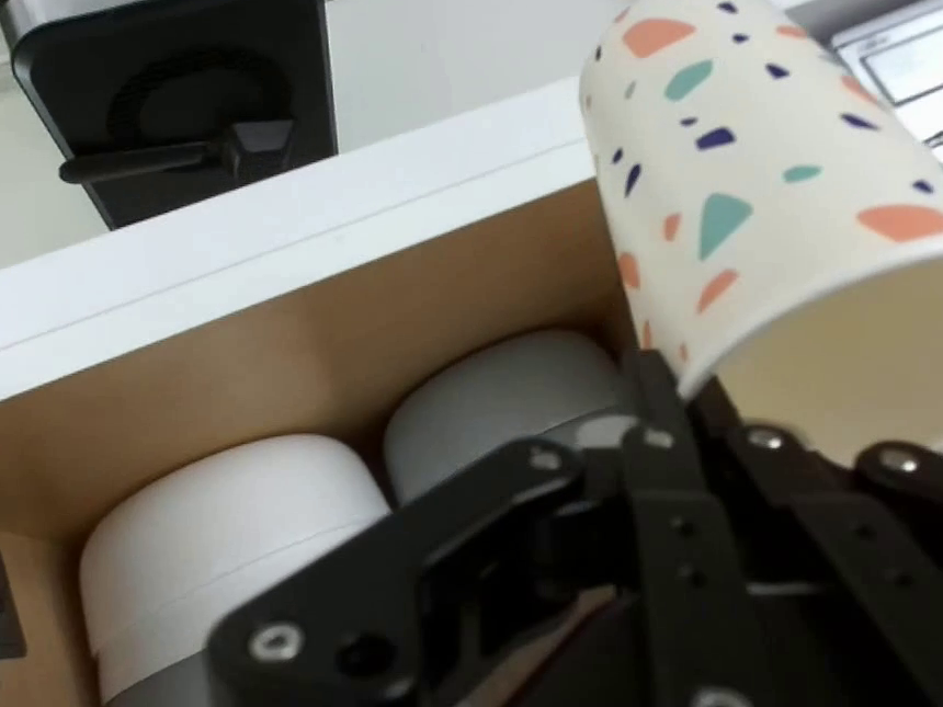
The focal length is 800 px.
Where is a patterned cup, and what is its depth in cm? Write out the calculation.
Pixel: (772, 152)
Endpoints: (677, 378), (896, 119)
Apparent size = sqrt((896 - 677)**2 + (378 - 119)**2) = 339 px
Actual size ~ 7.1 cm
Depth = focal length * actual size / apparent size = 800 * 7.1 / 339 = 16.8 cm
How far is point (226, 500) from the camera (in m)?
0.420
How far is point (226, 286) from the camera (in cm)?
31.0
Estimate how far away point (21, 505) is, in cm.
36.9
